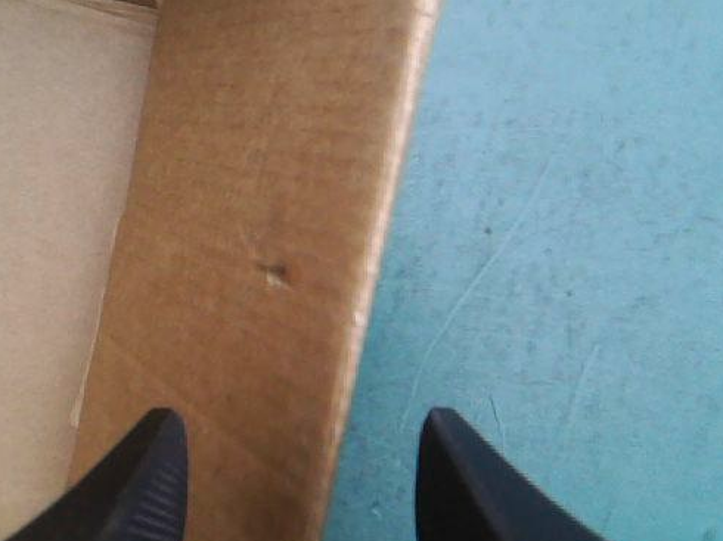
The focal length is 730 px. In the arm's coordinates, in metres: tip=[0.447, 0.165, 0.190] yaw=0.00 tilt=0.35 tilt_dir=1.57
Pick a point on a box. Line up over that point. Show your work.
Box: at (21, 299)
Going straight down, the gripper lands at: (298, 461)
Gap right in the picture ≈ -0.082 m
Gap up in the picture ≈ 0.020 m
Picture right, in the arm's axes = (cos(yaw), sin(yaw)) = (cos(0.00), sin(0.00)) = (1.000, 0.000)
Picture up, in the arm's axes = (-sin(yaw), cos(yaw)) = (0.000, 1.000)
Move = gap right * picture right + gap up * picture up = -0.082 * (1.000, 0.000) + 0.020 * (0.000, 1.000) = (-0.082, 0.020) m
New position = tip + move = (0.447, 0.165) + (-0.082, 0.020) = (0.365, 0.185) m
Distance to move = sqrt((-0.082)^2 + 0.020^2) = 0.084 m
Already lined up (within 0.02 m)? 0.084 >= 0.02, so no
